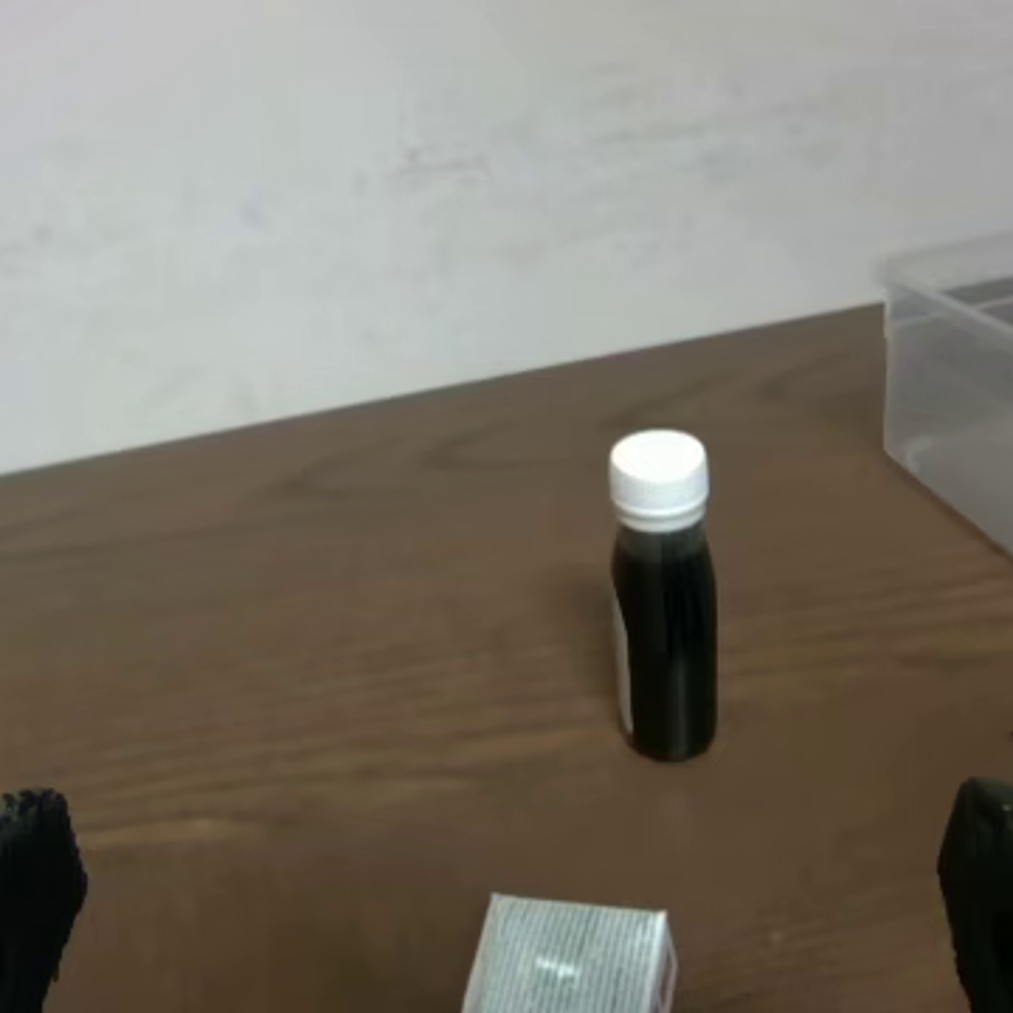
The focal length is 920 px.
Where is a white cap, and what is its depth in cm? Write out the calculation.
Position in the image: (659, 454)
Endpoints: (659, 431), (659, 530)
Size in the image = 530 - 431 = 99 px
Real size ~ 3.1 cm
Distance = focal length * real size / size in the image = 920 * 3.1 / 99 = 28.8 cm
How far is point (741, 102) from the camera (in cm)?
56.8
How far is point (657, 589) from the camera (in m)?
0.29
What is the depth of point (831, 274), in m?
0.64
